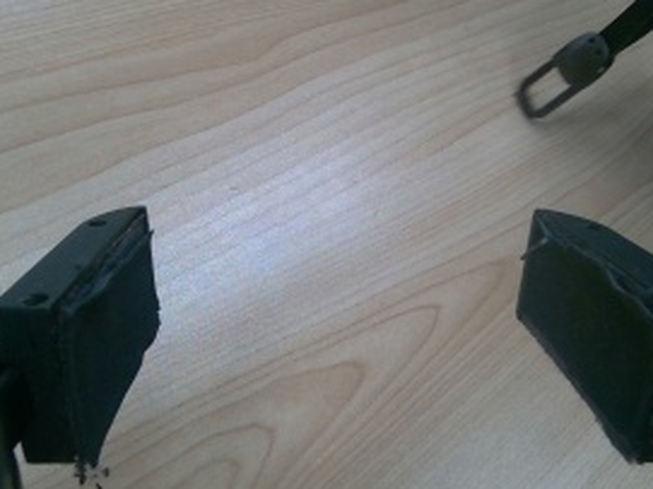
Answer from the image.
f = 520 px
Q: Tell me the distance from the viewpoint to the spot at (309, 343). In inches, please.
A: 6.7 inches
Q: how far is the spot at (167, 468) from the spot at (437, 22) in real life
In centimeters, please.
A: 23.3 centimeters
